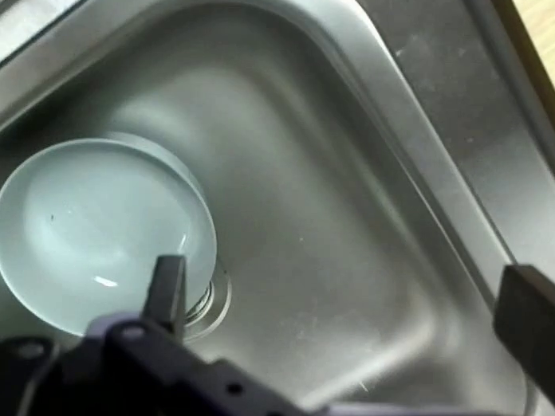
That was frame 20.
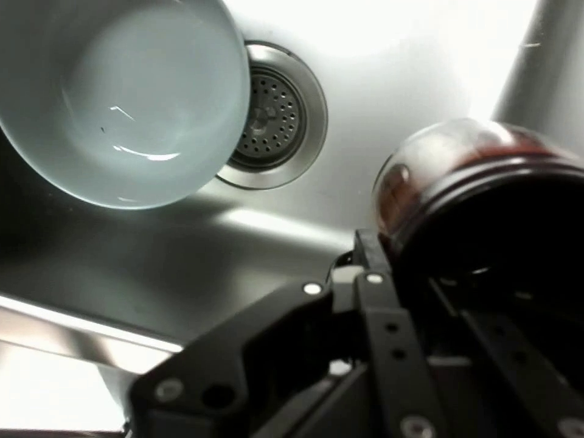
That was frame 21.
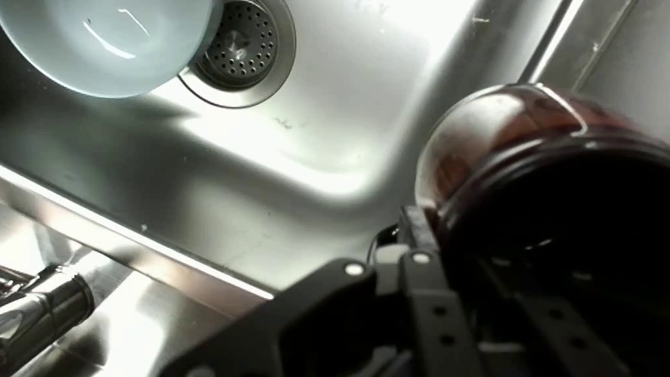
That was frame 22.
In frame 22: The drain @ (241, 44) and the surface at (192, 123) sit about 87mm from each other.
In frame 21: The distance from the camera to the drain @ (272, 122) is 370mm.
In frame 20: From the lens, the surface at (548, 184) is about 387mm away.
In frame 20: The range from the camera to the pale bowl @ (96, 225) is 515mm.
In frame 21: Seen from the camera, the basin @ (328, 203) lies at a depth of 384mm.
